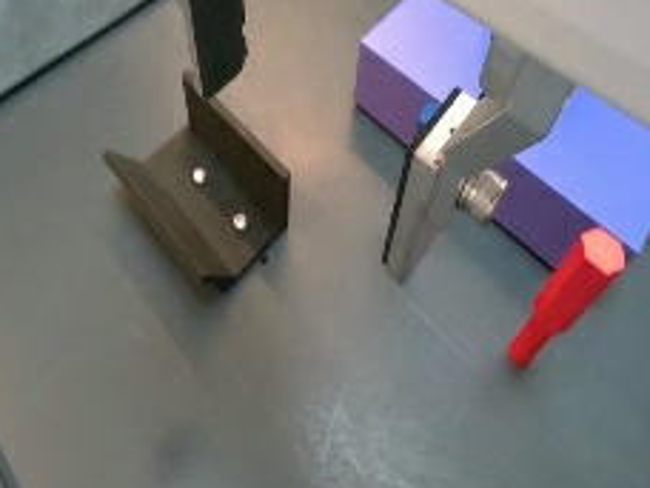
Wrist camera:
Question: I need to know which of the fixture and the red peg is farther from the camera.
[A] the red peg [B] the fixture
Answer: B

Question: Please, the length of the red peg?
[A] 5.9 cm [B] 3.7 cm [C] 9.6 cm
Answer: C

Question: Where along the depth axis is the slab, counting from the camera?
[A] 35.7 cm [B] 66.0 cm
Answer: A

